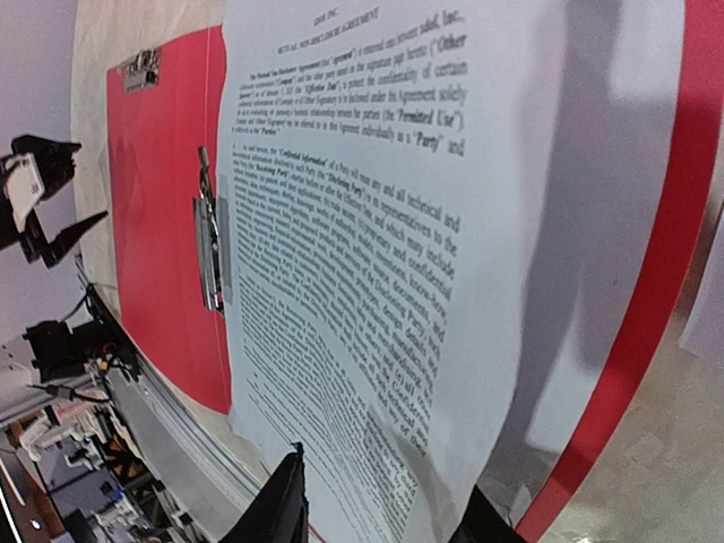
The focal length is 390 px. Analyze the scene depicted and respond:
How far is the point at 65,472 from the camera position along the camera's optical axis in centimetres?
270.8

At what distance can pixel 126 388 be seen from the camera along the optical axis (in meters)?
0.608

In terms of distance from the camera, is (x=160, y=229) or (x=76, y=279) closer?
(x=160, y=229)

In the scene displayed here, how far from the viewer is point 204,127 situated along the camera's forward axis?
222 millimetres

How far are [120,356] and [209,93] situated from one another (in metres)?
0.482

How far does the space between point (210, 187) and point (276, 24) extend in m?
0.104

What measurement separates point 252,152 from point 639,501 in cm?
24.7

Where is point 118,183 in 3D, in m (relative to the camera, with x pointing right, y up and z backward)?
(-0.266, 0.093, -0.353)

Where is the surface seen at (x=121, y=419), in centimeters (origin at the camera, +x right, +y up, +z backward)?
(-60.9, -37.4, -78.8)

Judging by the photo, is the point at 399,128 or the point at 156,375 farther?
the point at 156,375

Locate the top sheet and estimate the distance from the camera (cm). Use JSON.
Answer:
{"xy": [373, 226], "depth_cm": 12.4}

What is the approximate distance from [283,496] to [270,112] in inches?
5.87

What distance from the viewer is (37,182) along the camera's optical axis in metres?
0.226

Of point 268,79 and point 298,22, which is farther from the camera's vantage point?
point 268,79

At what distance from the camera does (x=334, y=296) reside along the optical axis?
148mm

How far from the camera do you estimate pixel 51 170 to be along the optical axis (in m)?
0.234

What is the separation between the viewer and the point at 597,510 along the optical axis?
0.136m

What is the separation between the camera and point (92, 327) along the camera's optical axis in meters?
0.497
